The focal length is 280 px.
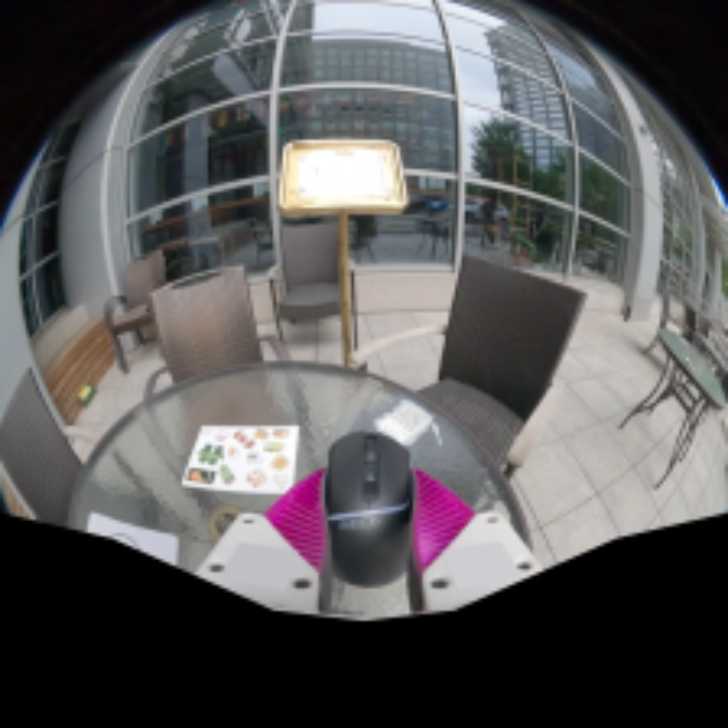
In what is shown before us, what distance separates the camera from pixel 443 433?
51.2 centimetres

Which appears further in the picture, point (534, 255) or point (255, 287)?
point (534, 255)

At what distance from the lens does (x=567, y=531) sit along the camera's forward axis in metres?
0.885

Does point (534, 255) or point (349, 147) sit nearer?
point (349, 147)

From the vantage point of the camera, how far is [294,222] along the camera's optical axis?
243.0 centimetres

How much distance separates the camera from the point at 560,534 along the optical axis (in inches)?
34.81

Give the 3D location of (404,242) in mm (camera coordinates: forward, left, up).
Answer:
(2795, -422, 1275)

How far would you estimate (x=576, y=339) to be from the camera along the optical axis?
2423mm

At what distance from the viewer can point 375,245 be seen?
2.807m

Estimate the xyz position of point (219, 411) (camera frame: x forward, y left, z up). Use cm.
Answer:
(56.5, 32.1, -10.6)

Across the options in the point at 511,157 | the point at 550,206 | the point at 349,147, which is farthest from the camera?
the point at 550,206

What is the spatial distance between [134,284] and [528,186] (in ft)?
14.397

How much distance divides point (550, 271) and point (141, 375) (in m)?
4.751

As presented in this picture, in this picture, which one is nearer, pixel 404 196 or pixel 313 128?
pixel 404 196

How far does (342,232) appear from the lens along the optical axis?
94.5cm

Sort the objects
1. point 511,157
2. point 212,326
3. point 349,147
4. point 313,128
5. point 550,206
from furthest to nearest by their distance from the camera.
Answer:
point 550,206 > point 511,157 > point 313,128 > point 212,326 > point 349,147

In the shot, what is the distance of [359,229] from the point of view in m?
2.720

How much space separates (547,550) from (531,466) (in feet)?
1.691

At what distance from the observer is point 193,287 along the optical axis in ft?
3.677

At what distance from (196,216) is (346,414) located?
2.947m

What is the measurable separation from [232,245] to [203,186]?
778 millimetres

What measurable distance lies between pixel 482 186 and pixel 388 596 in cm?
326.6

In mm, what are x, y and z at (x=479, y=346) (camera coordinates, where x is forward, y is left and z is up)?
(1066, -455, 67)
